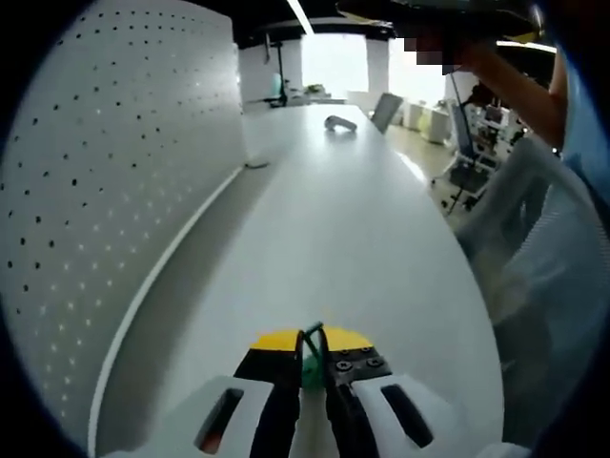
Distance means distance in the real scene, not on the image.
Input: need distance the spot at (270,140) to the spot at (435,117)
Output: 390.2 cm.
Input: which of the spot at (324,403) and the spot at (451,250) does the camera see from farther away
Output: The spot at (451,250).
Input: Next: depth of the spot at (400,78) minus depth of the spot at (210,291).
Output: 319.6 cm.
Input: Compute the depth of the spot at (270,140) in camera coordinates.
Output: 59.6 cm.
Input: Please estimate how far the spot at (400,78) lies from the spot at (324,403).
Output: 546.8 cm.
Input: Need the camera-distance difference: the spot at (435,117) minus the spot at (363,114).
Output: 182.6 cm.
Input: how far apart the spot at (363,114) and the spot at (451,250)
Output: 109.2 cm.
